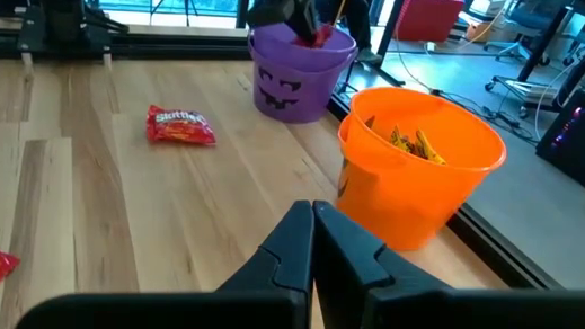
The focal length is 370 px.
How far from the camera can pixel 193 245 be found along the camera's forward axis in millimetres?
320

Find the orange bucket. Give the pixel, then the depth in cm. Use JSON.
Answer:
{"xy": [419, 172], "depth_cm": 29.4}

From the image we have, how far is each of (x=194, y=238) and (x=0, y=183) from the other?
189 millimetres

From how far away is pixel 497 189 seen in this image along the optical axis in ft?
7.051

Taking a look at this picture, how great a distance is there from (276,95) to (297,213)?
42.1 cm

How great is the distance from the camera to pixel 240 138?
47.0cm

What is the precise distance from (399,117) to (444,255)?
0.499ft

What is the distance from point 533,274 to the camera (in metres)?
0.350

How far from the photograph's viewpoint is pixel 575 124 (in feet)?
7.859

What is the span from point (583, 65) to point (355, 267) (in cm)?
363.6

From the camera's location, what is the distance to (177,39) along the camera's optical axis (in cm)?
65.4

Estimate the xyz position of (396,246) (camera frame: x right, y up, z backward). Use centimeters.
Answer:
(10.1, -8.0, -36.3)

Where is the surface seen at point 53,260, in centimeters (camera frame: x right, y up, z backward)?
(-18.5, -7.5, -27.8)

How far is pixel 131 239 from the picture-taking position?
1.017 ft

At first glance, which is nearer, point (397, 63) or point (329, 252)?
point (329, 252)

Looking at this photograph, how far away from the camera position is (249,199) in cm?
38.1

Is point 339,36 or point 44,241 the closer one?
point 44,241

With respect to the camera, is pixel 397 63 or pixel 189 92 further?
pixel 397 63
